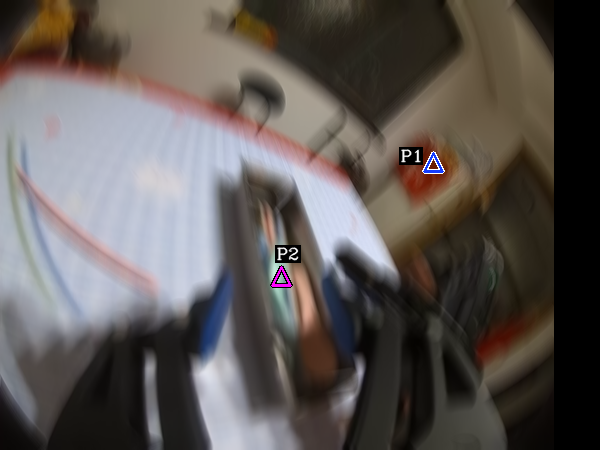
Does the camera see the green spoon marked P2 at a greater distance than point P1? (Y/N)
N

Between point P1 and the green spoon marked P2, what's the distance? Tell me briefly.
My estimate is 182.8 centimetres.

